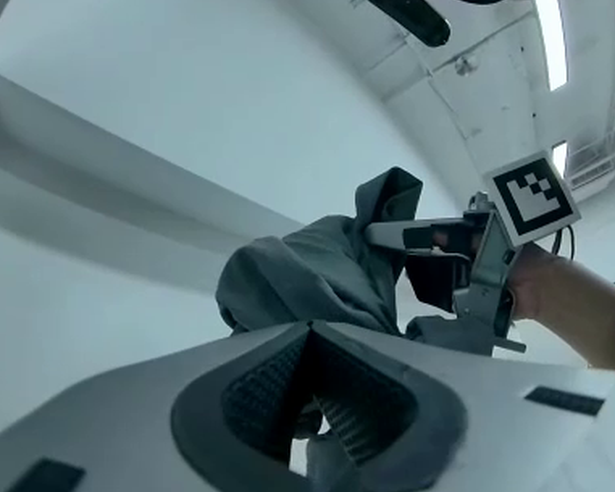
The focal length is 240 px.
Prompt: Order the point at (483, 12) and the point at (326, 142) by distance to the camera: which is closest?
Response: the point at (326, 142)

Prompt: I need to know: is the point at (144, 260) nearer the camera than the point at (128, 160) is? Write 1 for yes and 0 for no.
Response: 0

Prompt: The point at (128, 307) is how far from the camera?
Response: approx. 14 inches

Prompt: What is the depth value of the point at (299, 84)?
Response: approx. 29 inches

Prompt: Estimate depth: the point at (102, 194).
Response: approx. 14 inches

